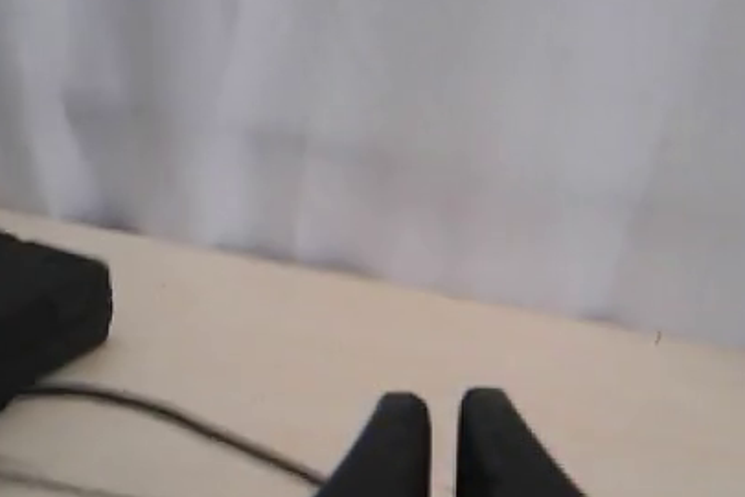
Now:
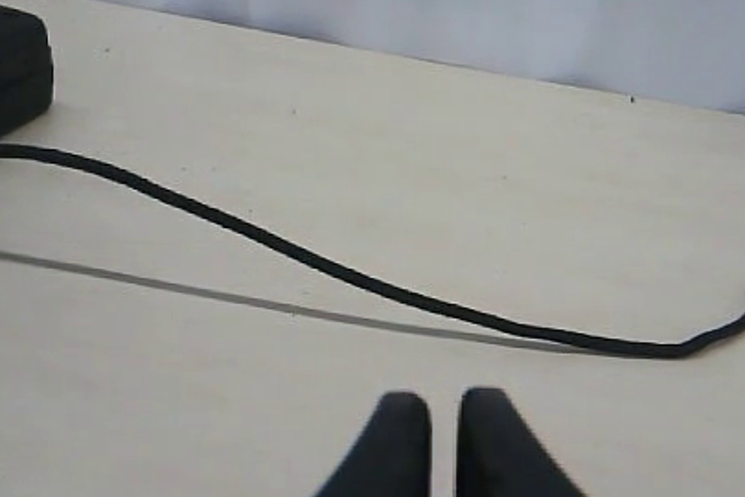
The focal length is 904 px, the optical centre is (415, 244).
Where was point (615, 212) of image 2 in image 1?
[645, 451]
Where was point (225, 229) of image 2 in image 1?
[265, 462]
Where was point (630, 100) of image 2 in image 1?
[656, 338]
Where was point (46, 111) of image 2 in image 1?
[102, 344]
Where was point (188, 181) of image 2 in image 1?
[230, 413]
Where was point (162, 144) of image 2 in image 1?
[208, 376]
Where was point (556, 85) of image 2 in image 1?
[583, 322]
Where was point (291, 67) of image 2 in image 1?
[331, 302]
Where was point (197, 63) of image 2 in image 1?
[244, 298]
